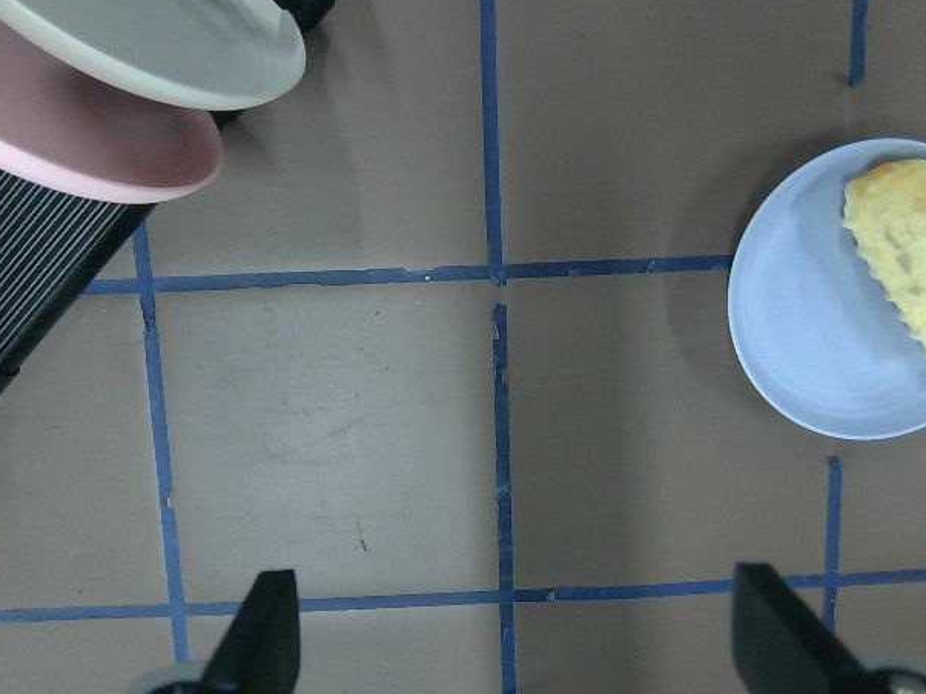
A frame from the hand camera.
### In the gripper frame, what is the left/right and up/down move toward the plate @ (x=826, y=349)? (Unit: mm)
right: 245; up: 5

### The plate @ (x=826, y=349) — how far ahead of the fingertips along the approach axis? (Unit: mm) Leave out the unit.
341

